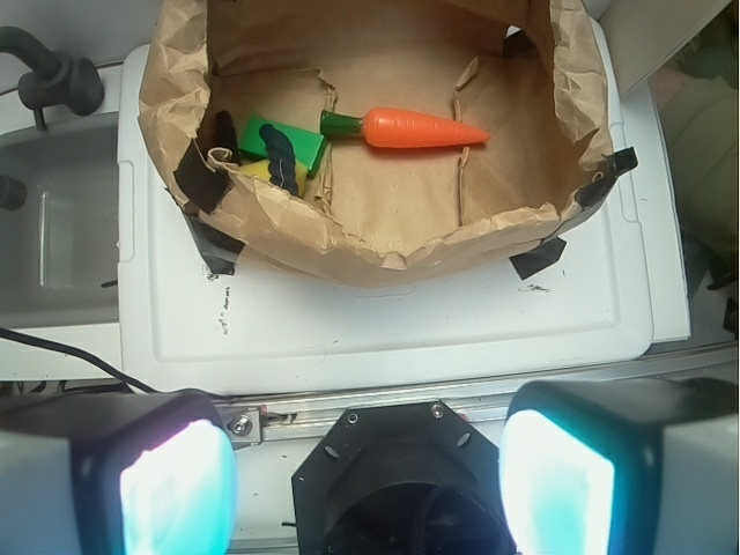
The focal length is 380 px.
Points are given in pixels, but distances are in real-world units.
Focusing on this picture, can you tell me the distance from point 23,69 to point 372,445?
1.457 ft

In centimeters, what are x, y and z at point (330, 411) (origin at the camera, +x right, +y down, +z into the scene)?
(-1.6, 9.5, 28.2)

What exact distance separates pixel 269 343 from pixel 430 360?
0.397ft

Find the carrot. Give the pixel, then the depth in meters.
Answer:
[422, 128], 0.275 meters

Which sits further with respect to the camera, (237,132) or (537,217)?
(237,132)

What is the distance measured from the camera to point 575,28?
0.602ft

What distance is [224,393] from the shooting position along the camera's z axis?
0.937ft

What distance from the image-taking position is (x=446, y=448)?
10.33 inches

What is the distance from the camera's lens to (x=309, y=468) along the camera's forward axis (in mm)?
270

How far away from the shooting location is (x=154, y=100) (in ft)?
0.647

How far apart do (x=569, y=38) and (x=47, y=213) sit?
0.453m

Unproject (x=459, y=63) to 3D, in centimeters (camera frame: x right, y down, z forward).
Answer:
(8.7, -17.7, 29.8)

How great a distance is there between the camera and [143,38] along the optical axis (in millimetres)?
300

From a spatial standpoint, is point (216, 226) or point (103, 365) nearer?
point (216, 226)

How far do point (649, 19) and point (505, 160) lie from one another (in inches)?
5.77

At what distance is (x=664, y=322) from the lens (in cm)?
28.1

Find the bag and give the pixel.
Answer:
[382, 248]

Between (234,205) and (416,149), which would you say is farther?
(416,149)

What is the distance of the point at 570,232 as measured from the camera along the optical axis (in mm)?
290
